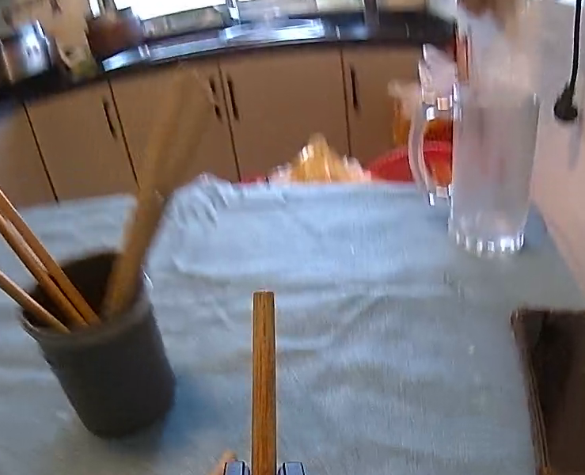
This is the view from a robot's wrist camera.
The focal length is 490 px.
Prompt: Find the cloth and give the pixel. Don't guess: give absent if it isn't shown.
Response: 383,359

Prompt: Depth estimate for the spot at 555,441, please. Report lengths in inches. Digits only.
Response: 9.9

